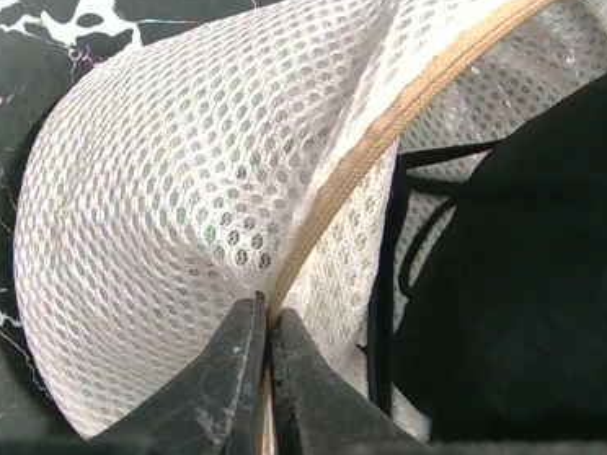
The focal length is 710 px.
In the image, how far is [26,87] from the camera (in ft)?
0.740

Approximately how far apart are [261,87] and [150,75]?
37 mm

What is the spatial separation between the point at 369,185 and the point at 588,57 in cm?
8.4

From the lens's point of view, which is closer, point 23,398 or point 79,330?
point 79,330

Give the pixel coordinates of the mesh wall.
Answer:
[170,176]

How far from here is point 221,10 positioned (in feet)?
0.900

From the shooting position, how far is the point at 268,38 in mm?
167

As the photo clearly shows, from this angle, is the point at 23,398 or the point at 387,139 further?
the point at 23,398

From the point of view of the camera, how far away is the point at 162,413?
0.086m

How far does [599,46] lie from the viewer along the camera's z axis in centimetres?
18.8

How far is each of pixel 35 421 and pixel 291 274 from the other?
0.138 m

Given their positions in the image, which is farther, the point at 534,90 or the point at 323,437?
the point at 534,90

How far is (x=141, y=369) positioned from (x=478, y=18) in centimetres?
12.2

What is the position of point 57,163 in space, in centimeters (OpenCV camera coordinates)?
(-6.7, -1.7, 19.1)

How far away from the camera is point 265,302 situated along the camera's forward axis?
141mm

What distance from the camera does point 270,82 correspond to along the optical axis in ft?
0.523

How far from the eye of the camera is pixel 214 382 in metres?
0.097

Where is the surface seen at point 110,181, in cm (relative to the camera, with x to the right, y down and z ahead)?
(-4.8, -1.1, 17.5)
